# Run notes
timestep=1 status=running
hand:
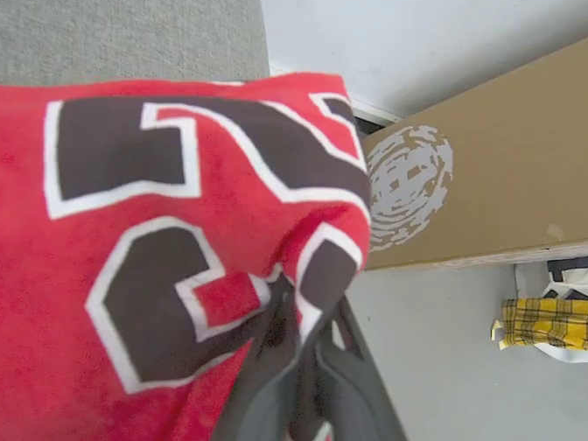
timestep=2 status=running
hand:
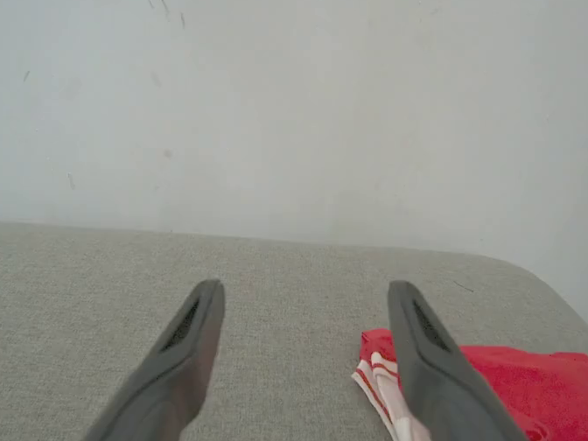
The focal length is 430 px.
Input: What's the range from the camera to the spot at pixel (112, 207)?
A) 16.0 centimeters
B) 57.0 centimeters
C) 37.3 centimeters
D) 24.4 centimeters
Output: B
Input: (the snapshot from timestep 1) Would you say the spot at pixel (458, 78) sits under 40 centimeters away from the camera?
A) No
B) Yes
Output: A
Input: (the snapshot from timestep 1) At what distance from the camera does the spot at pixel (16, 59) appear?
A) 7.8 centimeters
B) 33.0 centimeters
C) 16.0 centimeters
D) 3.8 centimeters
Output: C
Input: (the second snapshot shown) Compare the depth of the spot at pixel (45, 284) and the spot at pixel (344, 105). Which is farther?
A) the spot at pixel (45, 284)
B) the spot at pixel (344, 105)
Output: B
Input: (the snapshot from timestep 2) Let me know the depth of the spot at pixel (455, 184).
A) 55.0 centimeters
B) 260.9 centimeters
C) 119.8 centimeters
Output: A
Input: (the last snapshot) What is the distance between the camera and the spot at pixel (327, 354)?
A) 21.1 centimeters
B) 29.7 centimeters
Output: B
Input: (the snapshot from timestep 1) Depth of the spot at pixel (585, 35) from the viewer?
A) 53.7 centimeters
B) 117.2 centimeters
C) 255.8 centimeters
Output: A
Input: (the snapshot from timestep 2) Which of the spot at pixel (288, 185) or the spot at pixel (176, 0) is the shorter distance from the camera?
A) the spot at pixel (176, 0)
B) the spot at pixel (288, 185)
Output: A
